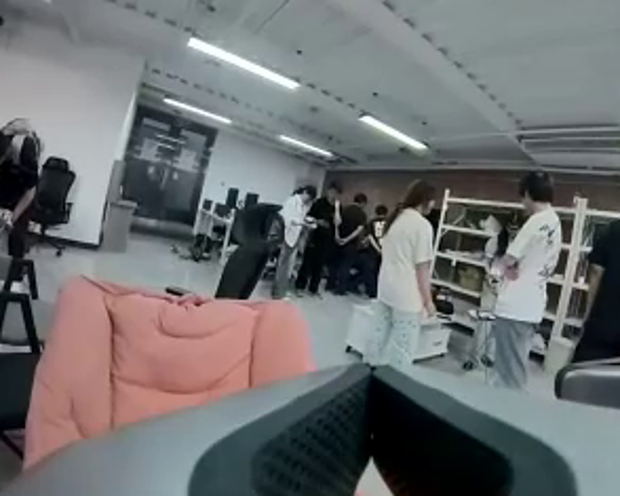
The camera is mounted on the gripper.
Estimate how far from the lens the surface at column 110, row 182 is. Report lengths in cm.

It's roughly 426.1 cm from the lens.

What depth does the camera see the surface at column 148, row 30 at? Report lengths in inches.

Maybe 125.7 in.

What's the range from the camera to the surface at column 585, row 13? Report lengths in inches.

Looks like 52.1 in.

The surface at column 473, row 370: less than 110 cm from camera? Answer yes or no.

No

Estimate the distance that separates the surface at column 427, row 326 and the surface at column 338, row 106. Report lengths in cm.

roughly 336.2 cm

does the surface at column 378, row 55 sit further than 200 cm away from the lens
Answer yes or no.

Yes

